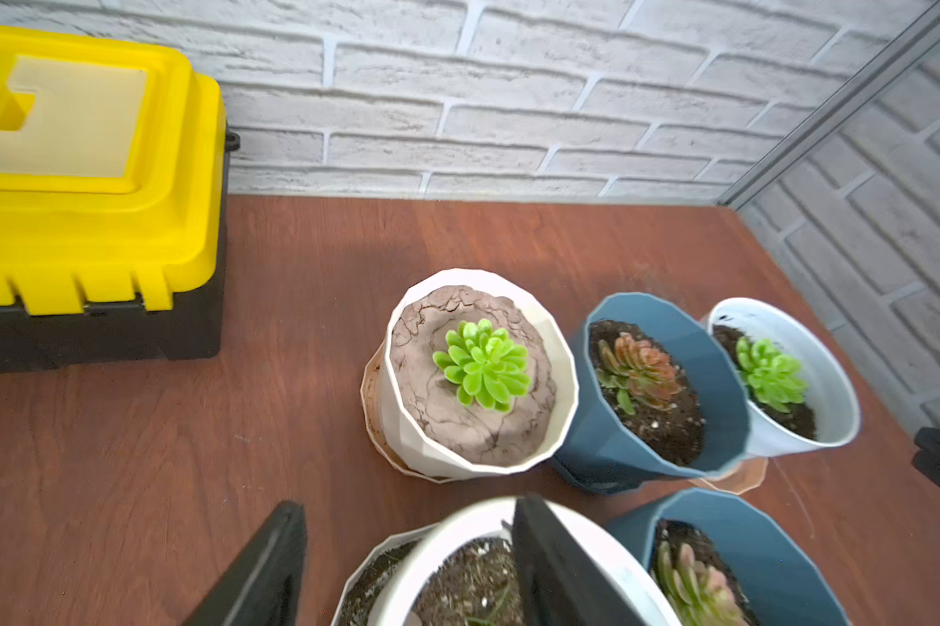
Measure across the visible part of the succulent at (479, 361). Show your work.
True span ~ 6.2 cm
Edge pixels: (448, 331), (515, 396)
Apparent span = sqrt((515 - 448)**2 + (396 - 331)**2) = 93 px
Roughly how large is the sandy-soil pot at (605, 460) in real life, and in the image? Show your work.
True span ~ 14.1 cm
Edge pixels: (647, 479), (670, 303)
Apparent span = sqrt((670 - 647)**2 + (479 - 303)**2) = 177 px
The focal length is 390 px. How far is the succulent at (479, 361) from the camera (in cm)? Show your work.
Distance = focal length * true span / apparent span = 390 * 6.2 / 93 = 26.0 cm
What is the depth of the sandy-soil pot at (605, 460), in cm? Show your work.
Distance = focal length * true span / apparent span = 390 * 14.1 / 177 = 31.1 cm
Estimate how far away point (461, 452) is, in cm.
24.8
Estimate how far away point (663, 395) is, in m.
0.317
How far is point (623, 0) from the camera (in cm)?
39.8
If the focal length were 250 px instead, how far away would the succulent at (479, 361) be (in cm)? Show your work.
Distance = focal length * true span / apparent span = 250 * 6.2 / 93 = 16.7 cm
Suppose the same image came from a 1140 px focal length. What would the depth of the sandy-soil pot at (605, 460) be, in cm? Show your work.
Distance = focal length * true span / apparent span = 1140 * 14.1 / 177 = 90.8 cm
